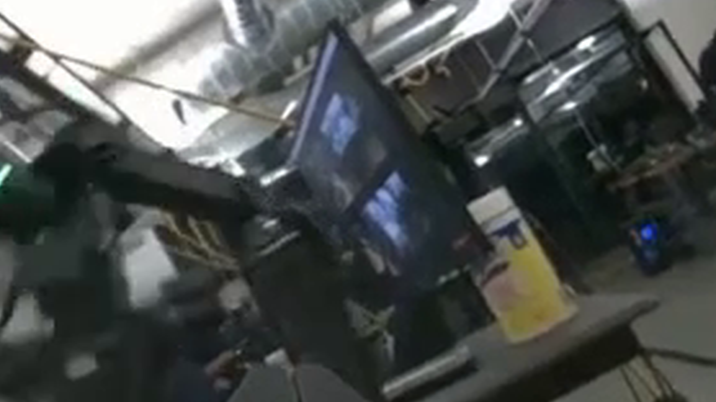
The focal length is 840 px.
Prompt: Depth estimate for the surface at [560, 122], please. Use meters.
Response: Around 5.859 m

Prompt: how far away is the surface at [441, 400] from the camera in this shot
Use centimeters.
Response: Around 116.3 cm

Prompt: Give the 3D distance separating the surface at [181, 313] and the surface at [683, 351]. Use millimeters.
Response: Around 4344 mm

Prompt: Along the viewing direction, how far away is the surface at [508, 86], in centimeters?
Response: Around 592.8 cm

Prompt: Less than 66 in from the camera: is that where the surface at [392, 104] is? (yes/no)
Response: Yes

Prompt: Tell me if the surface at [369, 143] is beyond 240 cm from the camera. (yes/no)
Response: No

